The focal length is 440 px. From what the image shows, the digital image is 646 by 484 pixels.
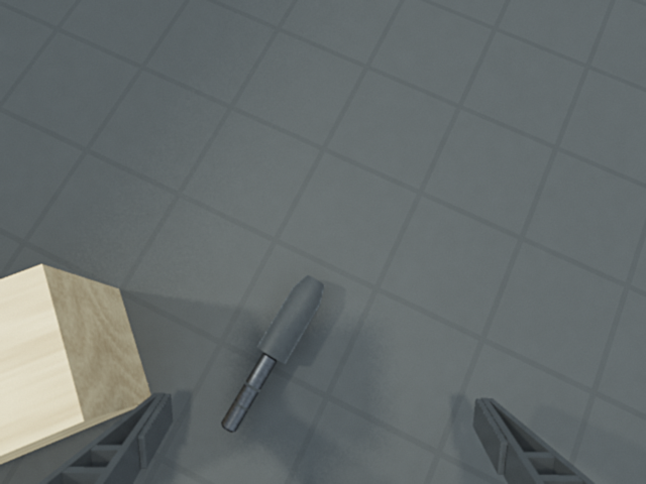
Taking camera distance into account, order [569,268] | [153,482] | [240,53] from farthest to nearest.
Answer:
[240,53]
[569,268]
[153,482]

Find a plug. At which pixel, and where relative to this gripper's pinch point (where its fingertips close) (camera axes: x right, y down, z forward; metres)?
[277,345], offset (-0.017, -0.016, 0.019)

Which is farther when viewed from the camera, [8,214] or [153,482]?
[8,214]

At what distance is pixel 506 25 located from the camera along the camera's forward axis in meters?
0.21

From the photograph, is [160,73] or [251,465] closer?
[251,465]

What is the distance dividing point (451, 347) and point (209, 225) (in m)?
0.11

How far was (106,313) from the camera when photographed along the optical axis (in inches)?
6.22

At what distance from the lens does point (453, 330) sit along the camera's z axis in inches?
6.94

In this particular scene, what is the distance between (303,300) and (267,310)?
19 mm

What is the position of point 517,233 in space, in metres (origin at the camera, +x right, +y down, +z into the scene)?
(0.082, -0.004, 0.186)

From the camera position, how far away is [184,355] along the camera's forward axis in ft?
0.57

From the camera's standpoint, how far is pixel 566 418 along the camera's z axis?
6.65 inches

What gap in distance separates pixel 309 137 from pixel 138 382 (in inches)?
4.73

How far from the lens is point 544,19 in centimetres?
21.3

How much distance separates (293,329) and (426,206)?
0.08 m

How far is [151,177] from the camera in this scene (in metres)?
0.19

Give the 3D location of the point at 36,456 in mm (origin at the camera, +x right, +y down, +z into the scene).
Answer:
(-105, 79, 163)

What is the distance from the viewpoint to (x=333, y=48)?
0.679 ft
